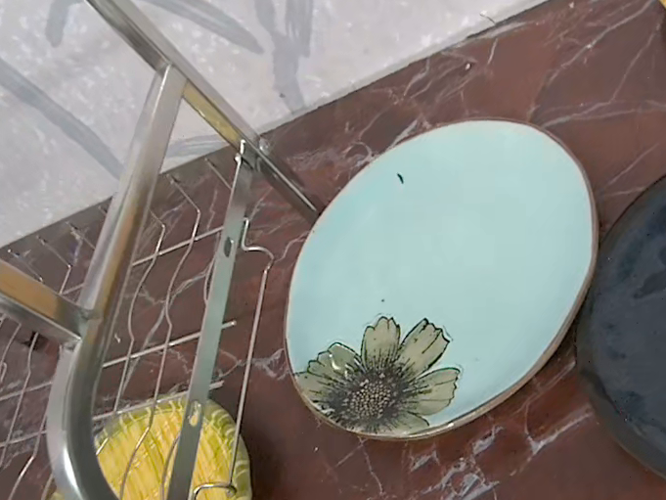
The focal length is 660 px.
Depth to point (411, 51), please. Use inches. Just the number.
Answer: 21.5
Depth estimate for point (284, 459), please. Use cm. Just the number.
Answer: 39.2
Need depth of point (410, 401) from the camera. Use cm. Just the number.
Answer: 34.4
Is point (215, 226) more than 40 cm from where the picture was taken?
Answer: yep
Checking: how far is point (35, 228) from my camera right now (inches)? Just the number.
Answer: 31.2
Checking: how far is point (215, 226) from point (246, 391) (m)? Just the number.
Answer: 0.165
